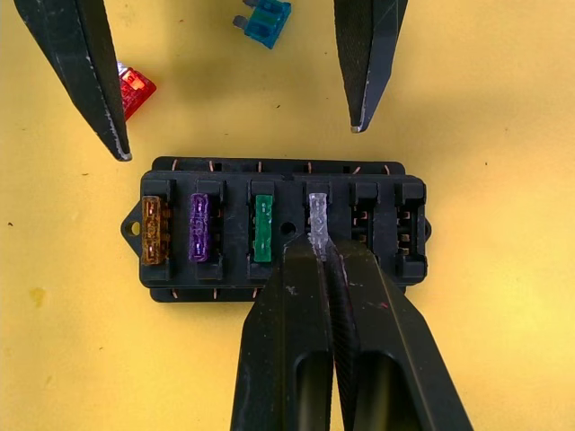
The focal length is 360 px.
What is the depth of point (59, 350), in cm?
12.8
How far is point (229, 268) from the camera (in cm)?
11.0
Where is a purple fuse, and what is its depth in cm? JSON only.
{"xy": [200, 201], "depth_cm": 10.4}
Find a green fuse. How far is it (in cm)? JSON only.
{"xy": [264, 201], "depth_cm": 10.6}
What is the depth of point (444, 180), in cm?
14.8
